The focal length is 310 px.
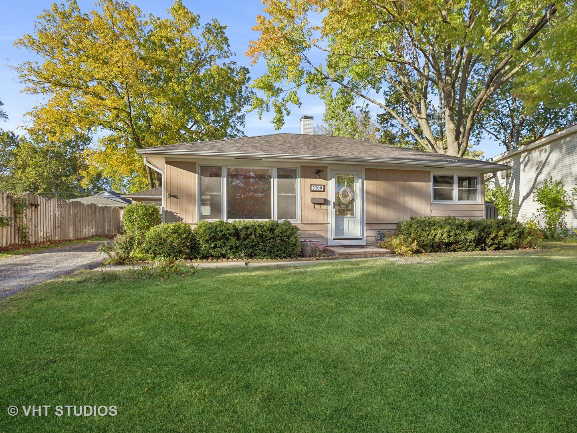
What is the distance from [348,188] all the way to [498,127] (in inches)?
879

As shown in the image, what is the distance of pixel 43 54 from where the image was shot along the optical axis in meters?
16.0

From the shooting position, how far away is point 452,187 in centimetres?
1041

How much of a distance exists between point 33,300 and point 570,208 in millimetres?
16252

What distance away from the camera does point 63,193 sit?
3574cm

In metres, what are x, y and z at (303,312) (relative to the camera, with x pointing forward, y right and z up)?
(3.48, 0.17, -1.08)

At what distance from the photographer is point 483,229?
884 centimetres

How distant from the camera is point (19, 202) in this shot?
1073 cm

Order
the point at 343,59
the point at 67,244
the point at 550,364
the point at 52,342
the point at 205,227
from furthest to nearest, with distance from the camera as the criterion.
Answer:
the point at 343,59 → the point at 67,244 → the point at 205,227 → the point at 52,342 → the point at 550,364

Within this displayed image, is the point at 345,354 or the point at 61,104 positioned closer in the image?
the point at 345,354

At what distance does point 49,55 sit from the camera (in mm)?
16130

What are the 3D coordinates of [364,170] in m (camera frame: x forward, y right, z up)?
(9.65, 2.42, 1.46)

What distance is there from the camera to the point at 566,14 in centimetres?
787

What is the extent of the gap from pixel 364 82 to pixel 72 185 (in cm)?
3601

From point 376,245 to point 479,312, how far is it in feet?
19.8

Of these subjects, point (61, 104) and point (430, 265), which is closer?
point (430, 265)

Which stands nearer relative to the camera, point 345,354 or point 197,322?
point 345,354

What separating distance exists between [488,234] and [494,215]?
7.47 meters

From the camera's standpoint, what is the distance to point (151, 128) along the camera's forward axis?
1760 centimetres

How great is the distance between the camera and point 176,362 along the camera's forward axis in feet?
7.90

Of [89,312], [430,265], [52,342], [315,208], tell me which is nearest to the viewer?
[52,342]

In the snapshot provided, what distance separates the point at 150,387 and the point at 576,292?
4.96 meters

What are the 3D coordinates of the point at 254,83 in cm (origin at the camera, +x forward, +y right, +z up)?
(1680, -182, 721)
